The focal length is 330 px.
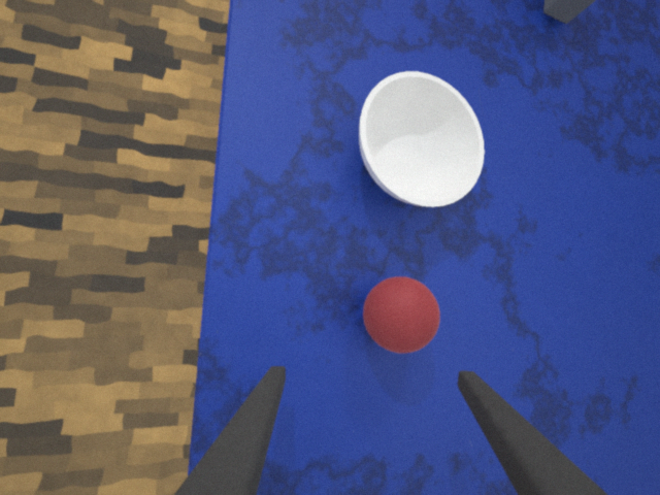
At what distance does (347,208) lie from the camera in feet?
0.643

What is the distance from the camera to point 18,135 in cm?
91.5

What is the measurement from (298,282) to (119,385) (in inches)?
39.16

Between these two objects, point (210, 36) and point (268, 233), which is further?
point (210, 36)

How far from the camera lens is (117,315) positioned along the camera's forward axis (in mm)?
930

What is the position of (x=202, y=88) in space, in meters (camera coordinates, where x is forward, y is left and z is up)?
(1.077, 0.419, 0.525)

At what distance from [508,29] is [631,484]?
34.6 centimetres

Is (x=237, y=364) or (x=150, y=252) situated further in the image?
(x=150, y=252)

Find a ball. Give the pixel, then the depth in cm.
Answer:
[401, 315], 15.6 cm

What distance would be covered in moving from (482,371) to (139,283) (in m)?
0.993

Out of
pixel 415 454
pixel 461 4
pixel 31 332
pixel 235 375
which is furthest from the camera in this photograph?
pixel 31 332

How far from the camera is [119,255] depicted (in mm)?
950

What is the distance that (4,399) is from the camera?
0.837 metres

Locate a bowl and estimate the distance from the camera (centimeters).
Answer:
[421,139], 21.2 centimeters

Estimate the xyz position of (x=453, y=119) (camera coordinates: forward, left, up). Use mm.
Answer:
(203, -77, 80)

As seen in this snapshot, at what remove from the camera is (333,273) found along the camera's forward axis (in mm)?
189

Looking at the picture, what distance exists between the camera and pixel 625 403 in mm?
240

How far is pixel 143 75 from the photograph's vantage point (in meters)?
1.029

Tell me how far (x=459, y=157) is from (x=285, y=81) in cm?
11.6
